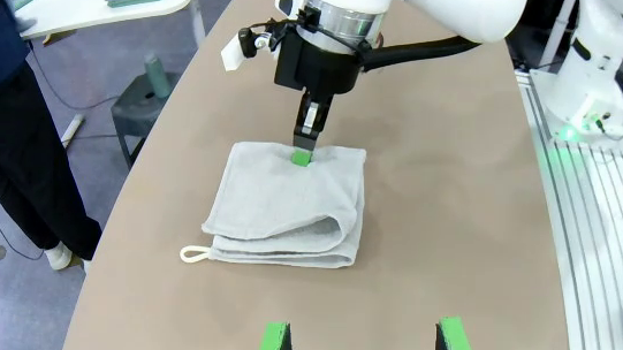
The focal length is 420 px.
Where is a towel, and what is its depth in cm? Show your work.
Position in the image: (281, 211)
Edges: (214, 202), (362, 208)
Size in the image = √((362 - 214)² + (208 - 202)²) = 148 px
Physical size ≈ 19.3 cm
Distance from the camera = focal length · physical size / size in the image = 420 · 19.3 / 148 = 54.8 cm
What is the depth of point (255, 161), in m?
0.56
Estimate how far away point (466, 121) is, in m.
0.62
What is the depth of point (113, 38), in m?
2.28
